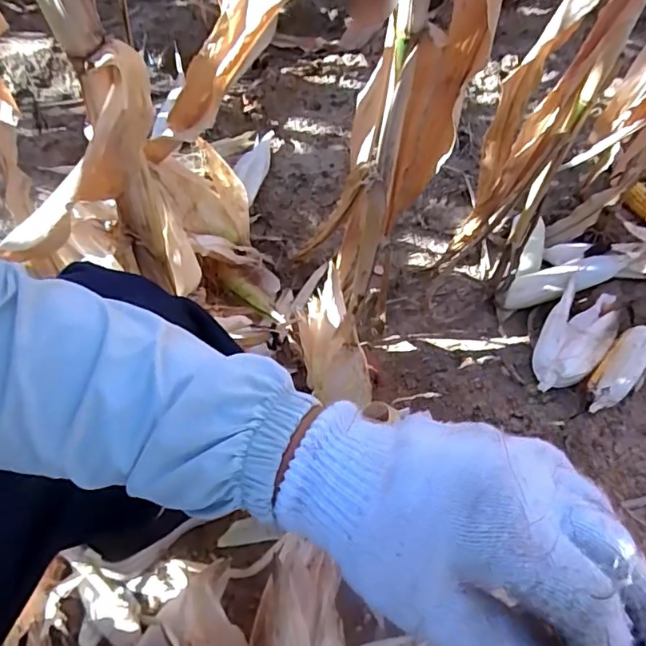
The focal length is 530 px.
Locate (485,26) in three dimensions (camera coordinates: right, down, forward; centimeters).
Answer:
(14.7, -26.9, 46.7)

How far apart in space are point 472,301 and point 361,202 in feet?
1.335

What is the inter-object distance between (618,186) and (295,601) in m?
0.886

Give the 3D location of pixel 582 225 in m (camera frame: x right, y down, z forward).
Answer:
(0.505, -0.190, 1.017)

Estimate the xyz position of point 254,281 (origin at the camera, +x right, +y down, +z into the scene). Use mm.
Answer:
(-113, -71, 874)

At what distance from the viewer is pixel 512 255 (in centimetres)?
94.3

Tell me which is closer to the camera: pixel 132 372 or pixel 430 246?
pixel 132 372

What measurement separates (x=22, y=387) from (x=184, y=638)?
38.6 cm

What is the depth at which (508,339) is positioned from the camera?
92.7cm

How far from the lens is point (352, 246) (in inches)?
28.11

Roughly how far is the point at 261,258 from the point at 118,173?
50.6 centimetres

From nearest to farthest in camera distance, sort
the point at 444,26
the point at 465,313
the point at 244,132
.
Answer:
1. the point at 444,26
2. the point at 465,313
3. the point at 244,132

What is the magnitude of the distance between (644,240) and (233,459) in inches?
38.98

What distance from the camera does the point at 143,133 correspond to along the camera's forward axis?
397mm

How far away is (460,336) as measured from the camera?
0.944m

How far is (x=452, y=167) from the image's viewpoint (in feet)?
3.351

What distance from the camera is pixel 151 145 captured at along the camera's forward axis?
69.7cm

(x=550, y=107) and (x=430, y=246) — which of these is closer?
(x=550, y=107)

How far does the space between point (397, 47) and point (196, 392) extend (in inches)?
14.80

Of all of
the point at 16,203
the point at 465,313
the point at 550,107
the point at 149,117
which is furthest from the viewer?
the point at 465,313

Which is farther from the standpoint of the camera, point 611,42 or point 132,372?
point 611,42

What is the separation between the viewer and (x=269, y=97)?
1.130 m

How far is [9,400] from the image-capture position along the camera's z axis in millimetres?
251
